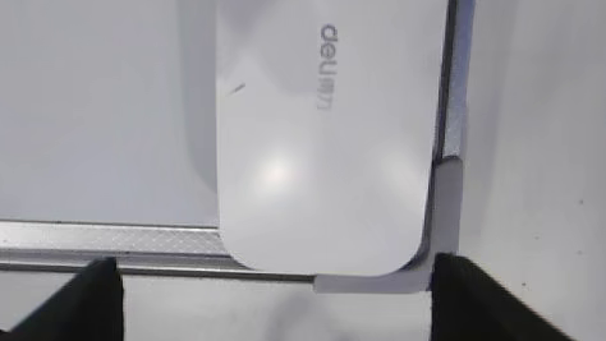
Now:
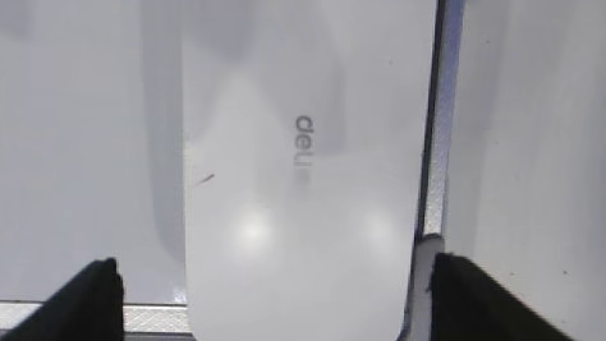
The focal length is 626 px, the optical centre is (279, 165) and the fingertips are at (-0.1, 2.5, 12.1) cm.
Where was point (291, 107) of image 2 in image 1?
[317, 19]
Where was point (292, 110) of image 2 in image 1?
[318, 21]
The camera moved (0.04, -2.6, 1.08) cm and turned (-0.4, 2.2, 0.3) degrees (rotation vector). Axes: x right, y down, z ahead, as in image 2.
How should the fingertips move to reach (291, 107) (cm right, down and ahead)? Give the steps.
Same point in image 1: (317, 19)
Lens distortion: small
Without the rotation = (317, 19) rotated by (0.4, -2.2, -0.3) degrees = (292, 14)
Shift in y = 14 − 107 = -93 px
Pixels from centre = 14 − 165 = -151 px
Depth = (focal length × move down − pixels from centre × move ahead) / shift = (626 × (-2.6) − (-151) × 1.08) / (-93) = (-1627.6 − (-163.08)) / (-93) = -1464.52 / (-93) = 15.7 cm
Right of the camera = (x − centre x) × depth / focal length = (291 − 279) × 15.7 / 626 = 0.3 cm
Down from the camera = (y − centre y) × depth / focal length = (107 − 165) × 15.7 / 626 = -1.5 cm
From the fingertips = (right, down, depth) − fingertips = (0.3, -1.5, 15.7) − (-0.1, 2.5, 12.1) = (0.4, -4.0, 3.6) cm
Is that point where the fingertips would close? no
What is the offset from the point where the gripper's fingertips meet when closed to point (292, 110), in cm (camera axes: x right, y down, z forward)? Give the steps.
Same point in image 1: (318, 21)
Lens distortion: small
Without the rotation = (318, 21) rotated by (0.4, -2.2, -0.3) degrees = (293, 16)
Shift in y = 16 − 110 = -94 px
Pixels from centre = 16 − 165 = -149 px
Depth = (focal length × move down − pixels from centre × move ahead) / shift = (626 × (-2.6) − (-149) × 1.08) / (-94) = (-1627.6 − (-160.92)) / (-94) = -1466.68 / (-94) = 15.6 cm
Right of the camera = (x − centre x) × depth / focal length = (292 − 279) × 15.6 / 626 = 0.3 cm
Down from the camera = (y − centre y) × depth / focal length = (110 − 165) × 15.6 / 626 = -1.4 cm
From the fingertips = (right, down, depth) − fingertips = (0.3, -1.4, 15.6) − (-0.1, 2.5, 12.1) = (0.4, -3.9, 3.5) cm
Is that point where the fingertips would close? no
